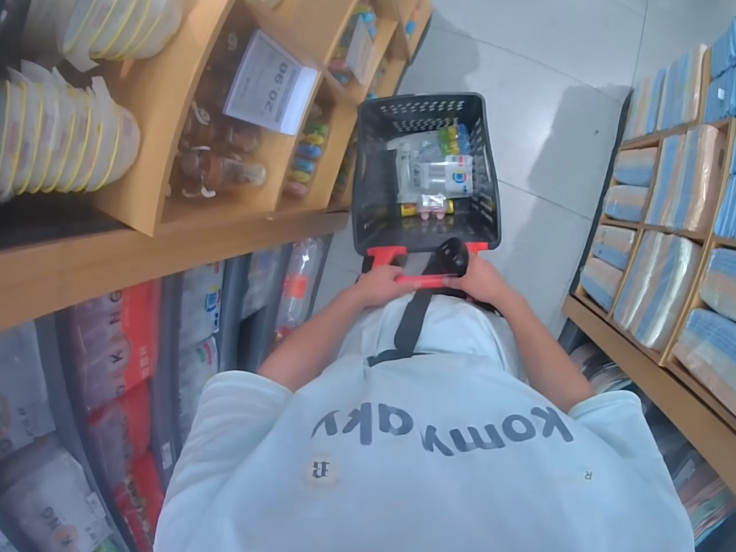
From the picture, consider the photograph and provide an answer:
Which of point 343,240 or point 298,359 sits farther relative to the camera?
point 343,240

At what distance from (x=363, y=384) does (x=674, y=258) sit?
2.940 feet

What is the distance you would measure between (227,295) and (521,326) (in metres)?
0.781

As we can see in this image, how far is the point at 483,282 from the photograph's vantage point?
61.4 cm

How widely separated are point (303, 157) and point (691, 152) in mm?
1186

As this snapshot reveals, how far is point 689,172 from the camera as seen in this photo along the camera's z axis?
64.7cm

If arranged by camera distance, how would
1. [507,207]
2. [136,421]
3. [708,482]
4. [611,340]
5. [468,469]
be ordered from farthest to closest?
1. [507,207]
2. [611,340]
3. [136,421]
4. [708,482]
5. [468,469]

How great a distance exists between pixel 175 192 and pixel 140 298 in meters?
0.228

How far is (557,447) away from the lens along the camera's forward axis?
0.260m

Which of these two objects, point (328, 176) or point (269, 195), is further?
point (328, 176)

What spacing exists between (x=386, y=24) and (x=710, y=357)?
1.295 metres

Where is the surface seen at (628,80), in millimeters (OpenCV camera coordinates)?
(1158, -918, 1108)

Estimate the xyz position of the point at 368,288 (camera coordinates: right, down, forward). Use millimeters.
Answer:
(0, 22, 641)

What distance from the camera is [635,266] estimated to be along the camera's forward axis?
89.6 centimetres

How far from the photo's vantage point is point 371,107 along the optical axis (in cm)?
101.6

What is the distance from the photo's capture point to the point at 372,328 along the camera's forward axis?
54.1cm

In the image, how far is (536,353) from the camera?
0.486 m

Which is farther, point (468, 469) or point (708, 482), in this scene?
point (708, 482)

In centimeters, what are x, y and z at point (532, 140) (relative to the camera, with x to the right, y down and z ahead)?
(69.6, -59.6, 133.2)

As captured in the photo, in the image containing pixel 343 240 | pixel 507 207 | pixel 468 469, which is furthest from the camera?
pixel 343 240

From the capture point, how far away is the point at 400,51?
127.7 centimetres

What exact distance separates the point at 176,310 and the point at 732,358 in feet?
3.884

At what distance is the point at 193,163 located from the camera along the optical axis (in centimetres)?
52.4
